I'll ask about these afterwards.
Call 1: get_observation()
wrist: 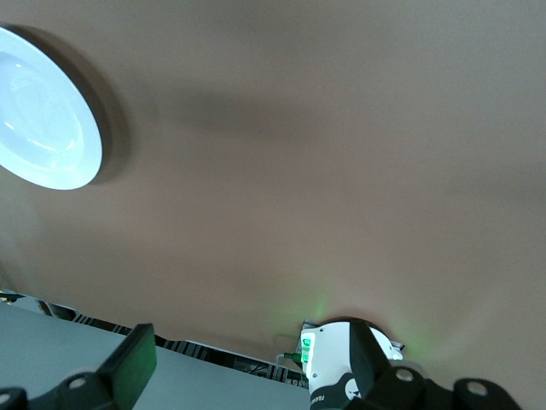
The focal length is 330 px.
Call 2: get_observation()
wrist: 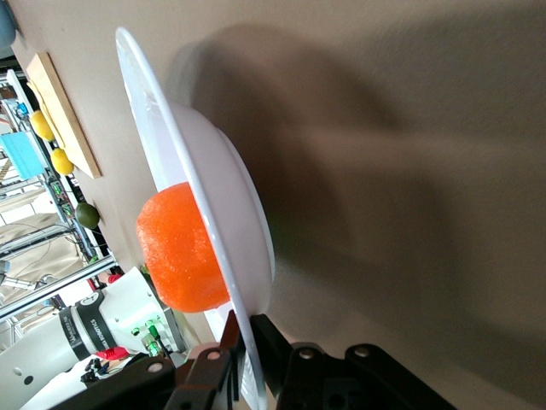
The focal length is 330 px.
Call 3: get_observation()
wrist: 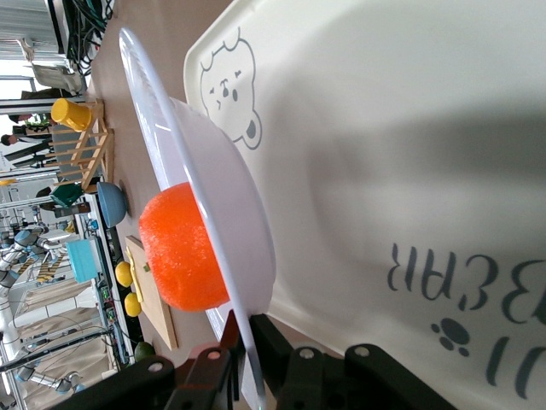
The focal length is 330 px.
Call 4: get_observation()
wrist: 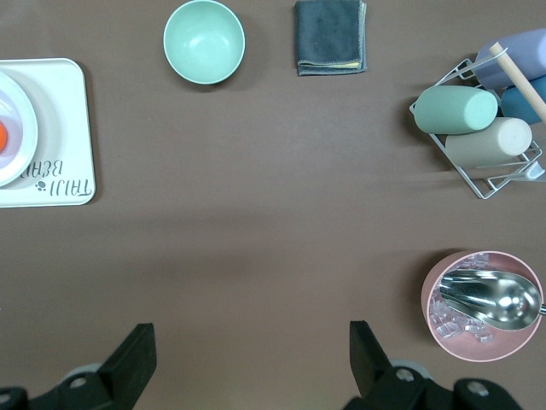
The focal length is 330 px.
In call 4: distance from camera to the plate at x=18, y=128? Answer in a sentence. The range from the camera to the plate at x=18, y=128 is 61.0 centimeters.
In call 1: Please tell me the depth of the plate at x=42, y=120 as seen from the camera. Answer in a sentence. The plate at x=42, y=120 appears at a camera distance of 44.5 centimeters.
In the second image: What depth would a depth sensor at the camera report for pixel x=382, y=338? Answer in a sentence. Pixel x=382, y=338 has a depth from the camera of 17.0 centimeters.
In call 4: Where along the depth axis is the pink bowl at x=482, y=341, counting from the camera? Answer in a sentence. From where the picture was taken, the pink bowl at x=482, y=341 is about 60.0 centimeters away.
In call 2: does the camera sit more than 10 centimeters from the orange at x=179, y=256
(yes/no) yes
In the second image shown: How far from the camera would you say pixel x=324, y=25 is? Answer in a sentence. Pixel x=324, y=25 is at a depth of 12.1 centimeters.
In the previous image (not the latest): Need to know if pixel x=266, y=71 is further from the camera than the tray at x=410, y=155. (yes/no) yes
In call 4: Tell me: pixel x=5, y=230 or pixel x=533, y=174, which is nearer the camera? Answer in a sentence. From the camera's viewpoint, the closer of pixel x=5, y=230 and pixel x=533, y=174 is pixel x=533, y=174.
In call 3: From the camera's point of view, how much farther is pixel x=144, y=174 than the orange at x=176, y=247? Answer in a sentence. The depth offset of pixel x=144, y=174 relative to the orange at x=176, y=247 is 52.7 centimeters.
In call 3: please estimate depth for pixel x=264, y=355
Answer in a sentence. The depth of pixel x=264, y=355 is 12.5 centimeters.
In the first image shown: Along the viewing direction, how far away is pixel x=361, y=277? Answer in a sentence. The distance from the camera to pixel x=361, y=277 comes out to 50.8 centimeters.
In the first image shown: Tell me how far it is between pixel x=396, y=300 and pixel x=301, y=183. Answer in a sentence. Between pixel x=396, y=300 and pixel x=301, y=183, the distance is 25.9 centimeters.
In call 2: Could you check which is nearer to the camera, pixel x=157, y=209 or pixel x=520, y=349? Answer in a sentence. Of pixel x=157, y=209 and pixel x=520, y=349, the lower depth value goes to pixel x=520, y=349.
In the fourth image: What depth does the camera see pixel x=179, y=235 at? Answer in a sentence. Pixel x=179, y=235 has a depth from the camera of 63.5 centimeters.
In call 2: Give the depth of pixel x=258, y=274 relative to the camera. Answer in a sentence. The camera sees pixel x=258, y=274 at a depth of 13.9 centimeters.
